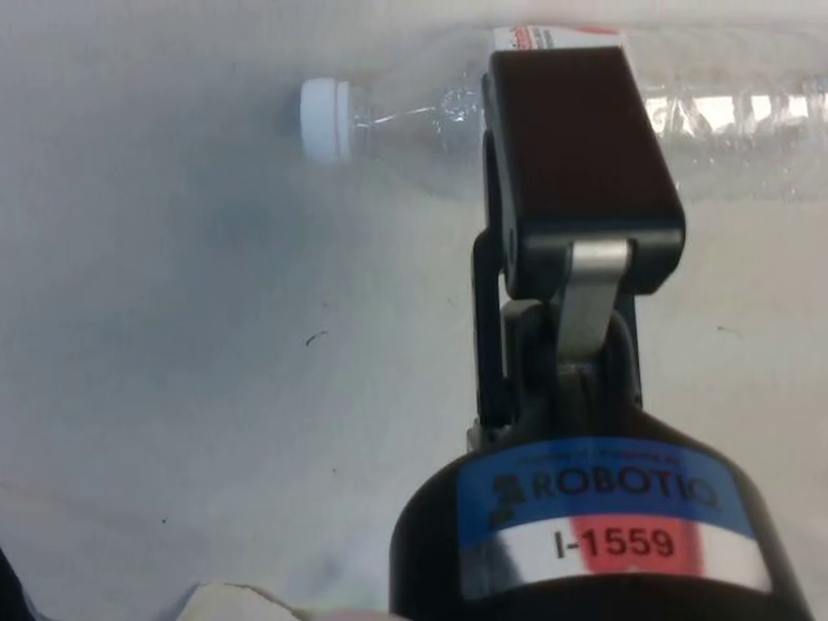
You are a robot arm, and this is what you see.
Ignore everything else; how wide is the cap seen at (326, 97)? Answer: 1.8 cm wide.
